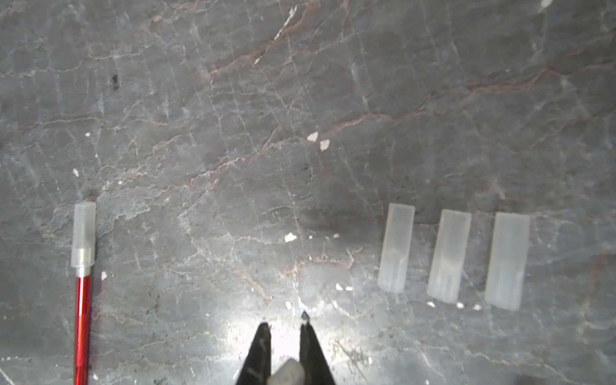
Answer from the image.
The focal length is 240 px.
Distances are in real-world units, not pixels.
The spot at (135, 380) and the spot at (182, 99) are 18.7 cm apart.
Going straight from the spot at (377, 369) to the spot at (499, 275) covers 7.8 cm.
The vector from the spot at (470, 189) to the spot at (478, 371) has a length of 8.9 cm.
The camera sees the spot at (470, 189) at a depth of 12.3 cm.
